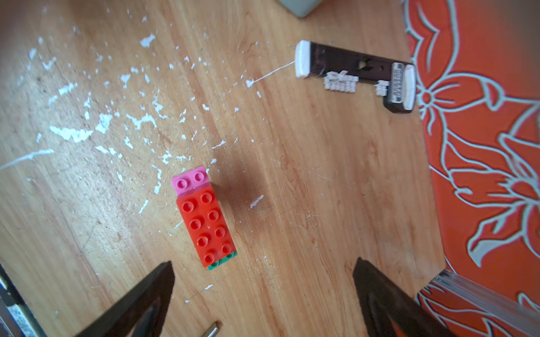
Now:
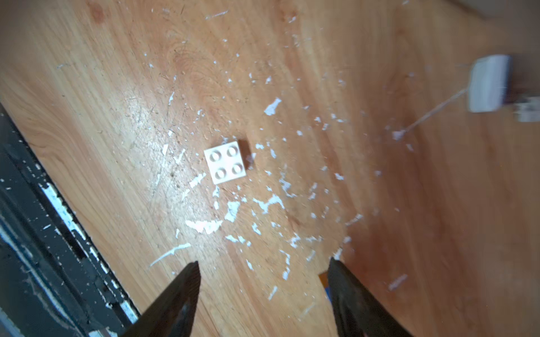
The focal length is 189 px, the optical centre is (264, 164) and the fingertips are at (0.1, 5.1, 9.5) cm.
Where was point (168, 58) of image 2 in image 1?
out of view
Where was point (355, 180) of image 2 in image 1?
[219, 113]
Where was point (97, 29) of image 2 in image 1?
out of view
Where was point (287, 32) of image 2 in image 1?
out of view
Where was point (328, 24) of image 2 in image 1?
out of view
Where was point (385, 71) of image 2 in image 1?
[238, 36]
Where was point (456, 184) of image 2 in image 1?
[293, 127]
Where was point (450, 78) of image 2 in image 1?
[283, 52]
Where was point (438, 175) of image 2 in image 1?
[280, 118]
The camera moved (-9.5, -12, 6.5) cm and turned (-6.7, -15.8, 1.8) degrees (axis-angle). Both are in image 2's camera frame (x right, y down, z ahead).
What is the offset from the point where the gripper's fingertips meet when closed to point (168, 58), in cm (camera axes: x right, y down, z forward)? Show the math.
Same point in image 1: out of view, so can't triangulate
Depth ≈ 17.8 cm
Right of the camera ≈ -9.0 cm
Down from the camera ≈ -9.3 cm
From the fingertips = (right, down, depth) - fingertips = (-9.0, -9.3, 17.8) - (0.1, 5.1, 9.5) = (-9.1, -14.4, 8.3) cm
If I closed now, would that point be between the fingertips? no
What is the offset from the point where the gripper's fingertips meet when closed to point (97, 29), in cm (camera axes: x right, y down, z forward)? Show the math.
Same point in image 1: out of view, so can't triangulate
Depth ≈ 17.0 cm
Right of the camera ≈ -15.1 cm
Down from the camera ≈ -11.4 cm
From the fingertips = (right, down, depth) - fingertips = (-15.1, -11.4, 17.0) - (0.1, 5.1, 9.5) = (-15.2, -16.5, 7.5) cm
If I closed now, would that point be between the fingertips? no
